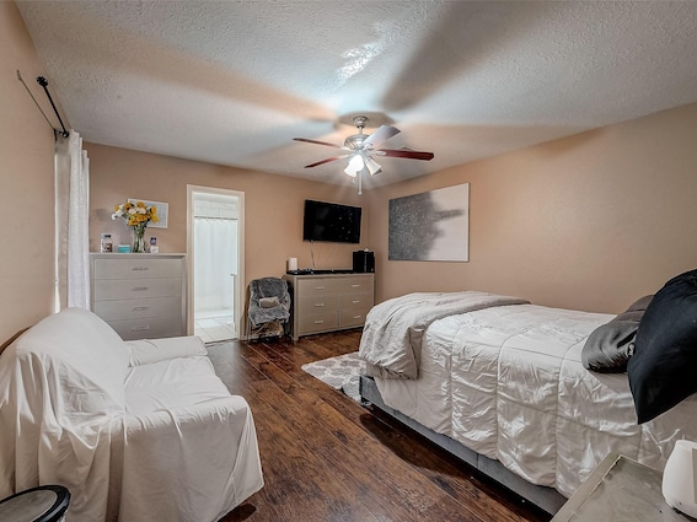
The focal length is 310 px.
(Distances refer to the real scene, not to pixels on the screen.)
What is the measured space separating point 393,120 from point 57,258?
2864mm

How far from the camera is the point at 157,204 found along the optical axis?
3854mm

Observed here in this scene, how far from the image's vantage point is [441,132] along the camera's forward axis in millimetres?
3016

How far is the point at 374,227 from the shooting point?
554 centimetres

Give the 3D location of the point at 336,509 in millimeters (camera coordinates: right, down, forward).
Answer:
(-57, 1217, 1528)

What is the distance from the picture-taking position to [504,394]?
5.32 ft

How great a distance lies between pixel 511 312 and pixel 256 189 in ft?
12.1

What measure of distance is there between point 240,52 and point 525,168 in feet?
10.0

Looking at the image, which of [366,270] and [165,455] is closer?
[165,455]

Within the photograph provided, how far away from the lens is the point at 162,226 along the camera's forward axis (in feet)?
12.8

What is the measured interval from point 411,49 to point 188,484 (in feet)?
8.09

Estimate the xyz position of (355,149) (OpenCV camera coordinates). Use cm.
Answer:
(7, -103, 286)

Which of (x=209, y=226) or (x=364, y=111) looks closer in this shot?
(x=364, y=111)

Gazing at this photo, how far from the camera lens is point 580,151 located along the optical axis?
117 inches

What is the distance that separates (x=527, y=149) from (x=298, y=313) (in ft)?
11.6

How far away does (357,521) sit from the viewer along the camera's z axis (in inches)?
57.3

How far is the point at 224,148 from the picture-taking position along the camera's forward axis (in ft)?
11.7

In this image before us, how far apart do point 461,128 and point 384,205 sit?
246 centimetres

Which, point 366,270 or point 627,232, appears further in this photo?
point 366,270

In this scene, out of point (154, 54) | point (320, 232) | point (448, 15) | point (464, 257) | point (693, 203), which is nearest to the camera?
point (448, 15)

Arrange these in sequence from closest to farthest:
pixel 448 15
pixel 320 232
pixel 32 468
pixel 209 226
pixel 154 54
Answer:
pixel 32 468 → pixel 448 15 → pixel 154 54 → pixel 320 232 → pixel 209 226

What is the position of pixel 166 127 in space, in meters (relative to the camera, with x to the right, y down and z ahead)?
(-1.73, -1.28, 3.01)

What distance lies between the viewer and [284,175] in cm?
477
